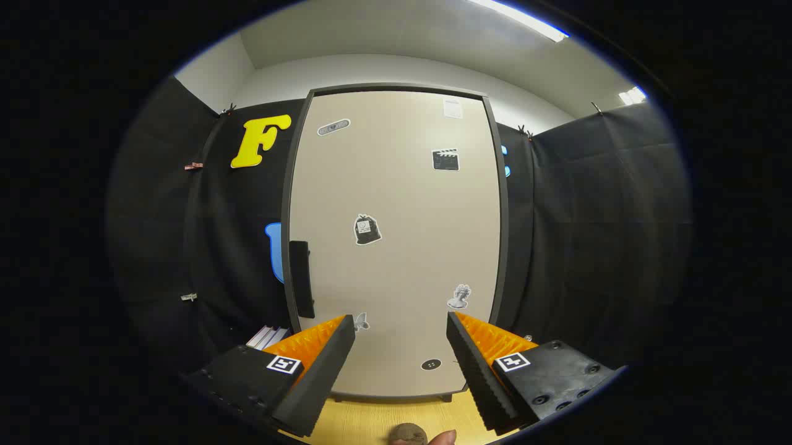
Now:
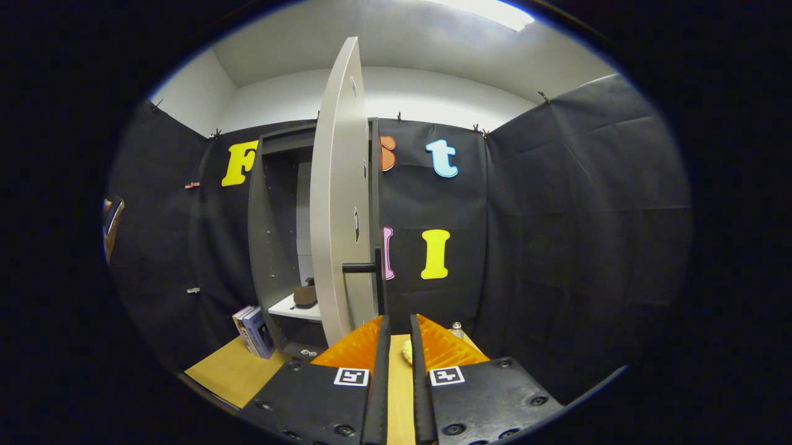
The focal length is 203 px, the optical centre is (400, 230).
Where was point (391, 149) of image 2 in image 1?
hidden
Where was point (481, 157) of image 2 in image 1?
[528, 160]
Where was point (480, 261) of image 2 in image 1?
[524, 267]
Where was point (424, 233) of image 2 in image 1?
hidden
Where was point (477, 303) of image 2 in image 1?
[517, 307]
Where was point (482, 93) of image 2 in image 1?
[521, 95]
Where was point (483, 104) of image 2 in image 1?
[524, 106]
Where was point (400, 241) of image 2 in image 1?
hidden
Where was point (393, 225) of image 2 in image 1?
hidden
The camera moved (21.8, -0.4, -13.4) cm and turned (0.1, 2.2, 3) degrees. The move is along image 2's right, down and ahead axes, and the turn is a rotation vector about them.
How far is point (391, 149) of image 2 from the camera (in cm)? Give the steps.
In image 1: hidden, so can't triangulate
Depth by eye ≈ 114.1 cm
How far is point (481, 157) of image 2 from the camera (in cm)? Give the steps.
In image 1: (528, 160)
Lens distortion: too large to triangulate
Depth by eye ≈ 123.8 cm
